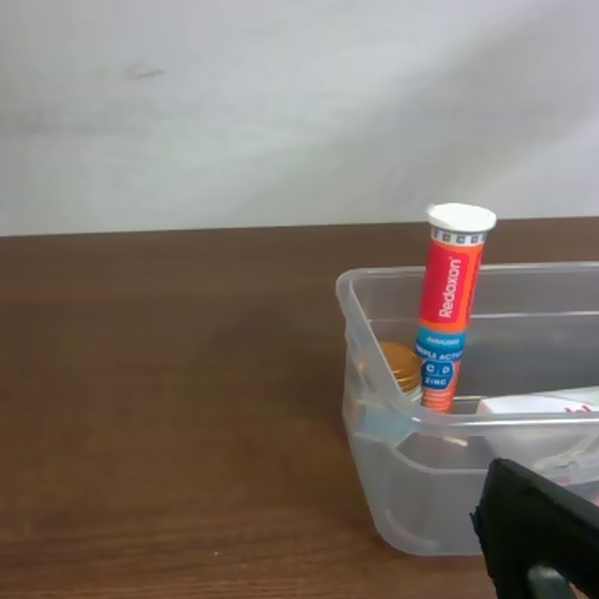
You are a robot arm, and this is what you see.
> Ignoring left-right and up-down, how far ahead of the fingers along the gripper's pointing direction is the container seen at (593,323)?
A) 21.7 cm B) 43.6 cm C) 10.8 cm
A
> How far do I shift left or right to line up with the container seen at (593,323)?
A) 22.6 cm to the right B) 22.6 cm to the left
A
